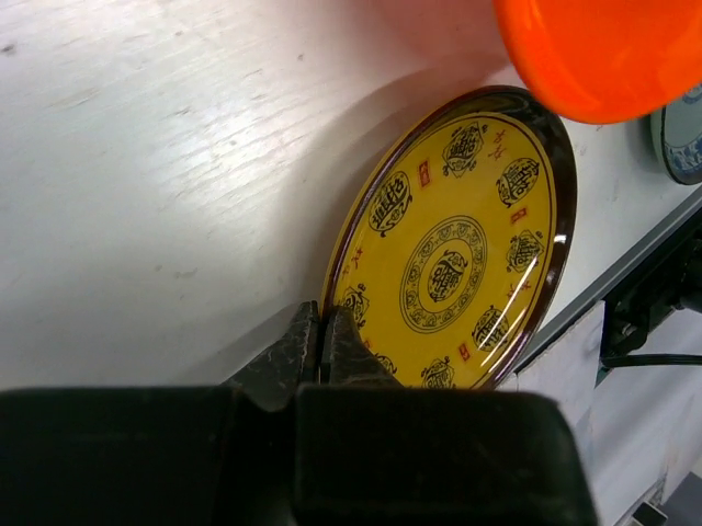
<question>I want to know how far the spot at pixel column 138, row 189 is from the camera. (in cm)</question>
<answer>11.8 centimetres</answer>
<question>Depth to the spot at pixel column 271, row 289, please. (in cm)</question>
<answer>15.2 centimetres</answer>
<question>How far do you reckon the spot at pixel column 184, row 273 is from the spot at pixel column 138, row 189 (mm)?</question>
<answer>29 millimetres</answer>
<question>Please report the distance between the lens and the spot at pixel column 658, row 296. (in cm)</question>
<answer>33.6 centimetres</answer>
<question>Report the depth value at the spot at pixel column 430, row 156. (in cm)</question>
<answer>15.5 centimetres</answer>
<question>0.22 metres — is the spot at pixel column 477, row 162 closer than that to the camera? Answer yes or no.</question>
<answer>Yes</answer>
